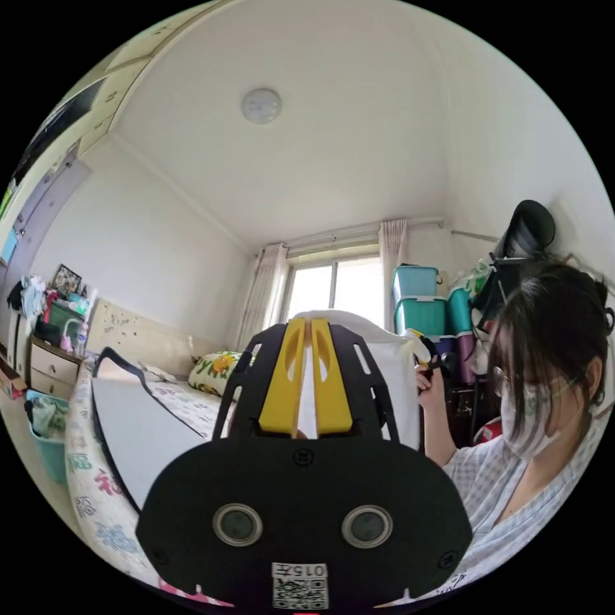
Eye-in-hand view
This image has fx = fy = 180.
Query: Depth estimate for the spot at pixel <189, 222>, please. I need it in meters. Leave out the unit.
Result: 2.21
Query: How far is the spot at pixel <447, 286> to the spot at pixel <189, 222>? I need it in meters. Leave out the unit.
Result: 3.27
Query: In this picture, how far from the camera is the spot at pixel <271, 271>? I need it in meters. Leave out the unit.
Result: 2.76
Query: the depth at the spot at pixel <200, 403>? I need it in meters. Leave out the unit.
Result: 1.17
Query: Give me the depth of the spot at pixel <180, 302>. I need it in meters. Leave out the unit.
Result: 2.11
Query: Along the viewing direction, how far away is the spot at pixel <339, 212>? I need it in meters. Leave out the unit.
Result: 2.23
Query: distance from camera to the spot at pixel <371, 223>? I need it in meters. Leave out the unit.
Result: 2.28
